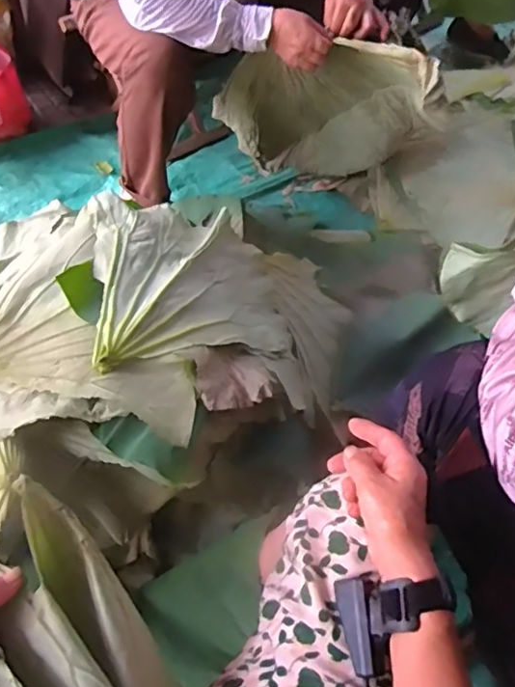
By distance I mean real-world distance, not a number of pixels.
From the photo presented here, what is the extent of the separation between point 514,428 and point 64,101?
1352 millimetres

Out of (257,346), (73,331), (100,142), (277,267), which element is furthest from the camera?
(100,142)

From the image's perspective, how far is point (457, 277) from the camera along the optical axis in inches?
29.03

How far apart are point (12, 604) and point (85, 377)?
0.261 m

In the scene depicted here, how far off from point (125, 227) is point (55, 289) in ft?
0.429

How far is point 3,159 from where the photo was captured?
1.264 metres

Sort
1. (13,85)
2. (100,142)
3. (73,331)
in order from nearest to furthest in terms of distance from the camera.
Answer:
(73,331) < (13,85) < (100,142)

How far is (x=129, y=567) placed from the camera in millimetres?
828

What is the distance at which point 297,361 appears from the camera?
2.879 ft

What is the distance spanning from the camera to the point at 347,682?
1.527 feet

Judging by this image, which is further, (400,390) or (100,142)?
(100,142)

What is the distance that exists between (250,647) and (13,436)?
1.124ft

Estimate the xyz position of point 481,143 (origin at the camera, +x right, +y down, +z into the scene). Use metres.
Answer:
(0.500, -0.447, 1.254)

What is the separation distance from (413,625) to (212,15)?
2.783 ft

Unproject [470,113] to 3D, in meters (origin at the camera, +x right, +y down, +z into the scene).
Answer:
(0.492, -0.533, 1.297)

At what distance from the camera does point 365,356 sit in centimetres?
108.0

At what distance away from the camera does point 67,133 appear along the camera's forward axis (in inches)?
52.95

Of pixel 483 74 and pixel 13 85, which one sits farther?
pixel 483 74

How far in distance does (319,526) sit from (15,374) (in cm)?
39.1

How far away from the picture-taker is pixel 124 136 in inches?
38.35

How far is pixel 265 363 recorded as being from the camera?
2.511 ft

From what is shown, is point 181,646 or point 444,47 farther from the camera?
point 444,47

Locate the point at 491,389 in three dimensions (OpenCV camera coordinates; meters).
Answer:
(0.217, 0.042, 0.537)
